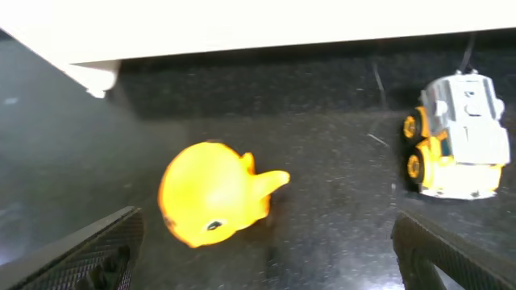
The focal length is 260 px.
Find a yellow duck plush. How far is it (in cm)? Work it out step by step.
Position in the image: (214, 197)
Opposite edges: (185, 242), (239, 156)
Size in the image = sqrt((239 - 185)^2 + (242 - 156)^2) = 102 px
True size: about 7.4 cm
Depth = focal length * true size / size in the image = 260 * 7.4 / 102 = 18.9 cm
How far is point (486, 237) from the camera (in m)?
0.237
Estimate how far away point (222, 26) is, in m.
0.245
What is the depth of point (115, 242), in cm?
9.0
